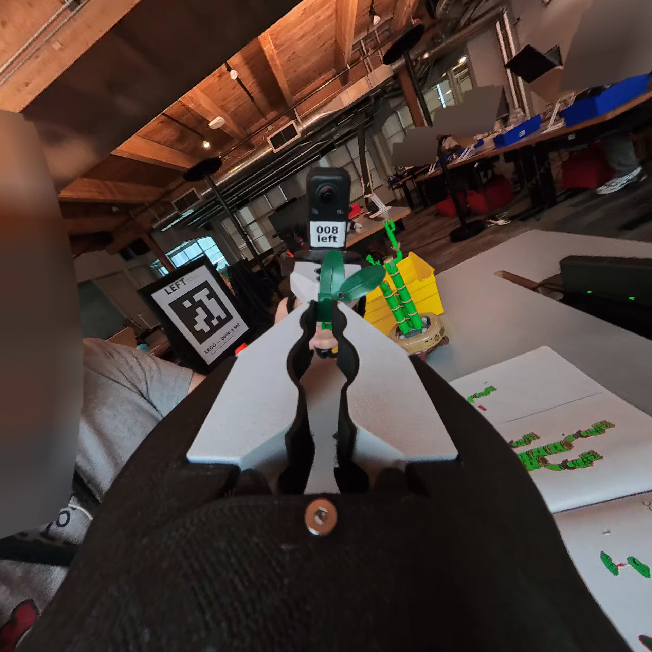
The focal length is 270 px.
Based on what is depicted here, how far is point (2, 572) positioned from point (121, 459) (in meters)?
0.131

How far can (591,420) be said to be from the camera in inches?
10.60

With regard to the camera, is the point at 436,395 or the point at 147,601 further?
the point at 436,395

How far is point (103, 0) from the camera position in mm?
2096

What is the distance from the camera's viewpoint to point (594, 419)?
268mm

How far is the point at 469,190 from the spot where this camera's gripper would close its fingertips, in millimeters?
4353

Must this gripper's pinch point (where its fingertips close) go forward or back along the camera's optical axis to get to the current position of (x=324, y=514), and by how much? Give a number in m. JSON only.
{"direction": "back", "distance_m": 0.101}

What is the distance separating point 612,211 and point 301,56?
544.1 centimetres

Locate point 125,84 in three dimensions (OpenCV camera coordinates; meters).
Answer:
(-1.792, -2.159, 2.441)

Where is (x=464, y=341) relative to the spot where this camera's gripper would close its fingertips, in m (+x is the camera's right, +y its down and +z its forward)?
(0.242, 0.040, 0.322)

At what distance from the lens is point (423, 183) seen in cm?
465.3

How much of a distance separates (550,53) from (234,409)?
13.390 ft

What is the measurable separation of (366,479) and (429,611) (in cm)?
33.4

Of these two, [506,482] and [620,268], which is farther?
[620,268]

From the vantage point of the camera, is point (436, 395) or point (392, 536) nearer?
point (392, 536)

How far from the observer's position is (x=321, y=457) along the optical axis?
0.412 meters

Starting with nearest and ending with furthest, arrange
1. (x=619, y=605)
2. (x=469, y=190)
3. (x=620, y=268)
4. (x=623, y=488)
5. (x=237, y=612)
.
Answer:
(x=237, y=612), (x=619, y=605), (x=623, y=488), (x=620, y=268), (x=469, y=190)

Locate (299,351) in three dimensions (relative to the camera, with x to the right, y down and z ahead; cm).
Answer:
(-1.0, 1.0, 10.1)

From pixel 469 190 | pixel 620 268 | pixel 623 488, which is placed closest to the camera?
pixel 623 488

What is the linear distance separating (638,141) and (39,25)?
16.136 feet

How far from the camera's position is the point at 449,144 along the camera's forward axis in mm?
3769

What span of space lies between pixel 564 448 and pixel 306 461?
31.3 cm

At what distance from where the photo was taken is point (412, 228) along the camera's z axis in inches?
194.54

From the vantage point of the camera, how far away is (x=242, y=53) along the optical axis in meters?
3.997

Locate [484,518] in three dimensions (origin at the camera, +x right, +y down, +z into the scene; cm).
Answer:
(3.1, 3.7, 5.3)

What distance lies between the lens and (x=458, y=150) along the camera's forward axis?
3482 mm

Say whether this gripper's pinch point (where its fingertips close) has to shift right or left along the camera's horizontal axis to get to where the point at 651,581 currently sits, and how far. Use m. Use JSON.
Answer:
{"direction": "right", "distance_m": 0.211}
